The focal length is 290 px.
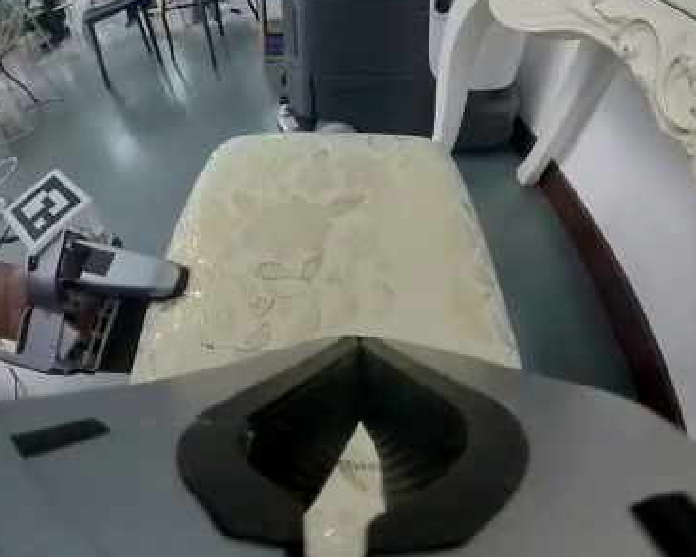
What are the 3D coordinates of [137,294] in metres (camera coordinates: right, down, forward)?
(-0.141, 0.017, 0.176)

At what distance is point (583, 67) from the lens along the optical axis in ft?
1.361

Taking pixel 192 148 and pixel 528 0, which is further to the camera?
pixel 192 148

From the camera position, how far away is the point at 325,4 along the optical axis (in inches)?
17.23

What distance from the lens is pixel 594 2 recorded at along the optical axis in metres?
0.126

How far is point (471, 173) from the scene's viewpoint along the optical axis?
79.2 centimetres

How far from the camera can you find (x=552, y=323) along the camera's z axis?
60.6 cm

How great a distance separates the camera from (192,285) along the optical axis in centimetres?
19.1

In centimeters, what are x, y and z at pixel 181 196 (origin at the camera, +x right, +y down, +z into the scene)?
(-54.3, -24.3, 83.2)

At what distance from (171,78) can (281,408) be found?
5.882 ft

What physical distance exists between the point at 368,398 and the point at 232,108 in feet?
4.234

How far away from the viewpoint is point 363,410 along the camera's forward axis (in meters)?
0.115

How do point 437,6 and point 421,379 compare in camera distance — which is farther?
point 437,6

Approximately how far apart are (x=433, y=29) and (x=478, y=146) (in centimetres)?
42.0

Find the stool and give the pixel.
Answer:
(344,232)

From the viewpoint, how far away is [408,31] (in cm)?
48.4

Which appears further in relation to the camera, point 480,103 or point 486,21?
point 480,103

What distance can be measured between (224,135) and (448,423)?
1.163 meters
